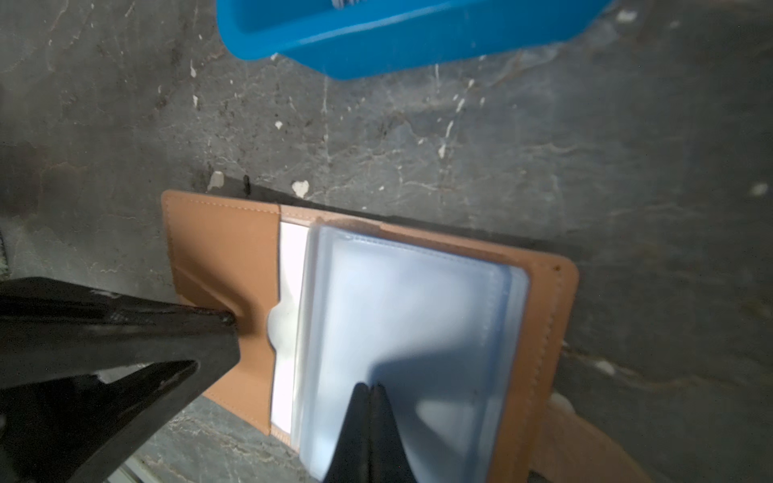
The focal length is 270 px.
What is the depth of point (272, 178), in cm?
11.8
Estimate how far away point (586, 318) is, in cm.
7.6
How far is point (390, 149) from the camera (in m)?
0.10
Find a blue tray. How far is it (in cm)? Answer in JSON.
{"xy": [484, 25], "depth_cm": 6.3}
